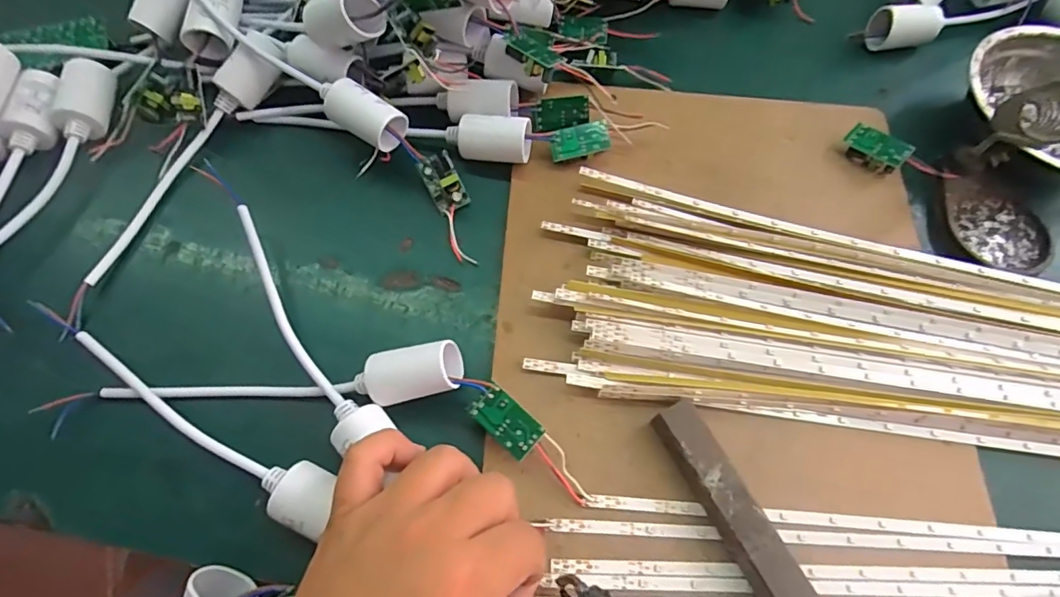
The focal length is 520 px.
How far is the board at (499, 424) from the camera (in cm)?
26.1
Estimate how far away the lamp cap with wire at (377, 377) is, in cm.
26.4
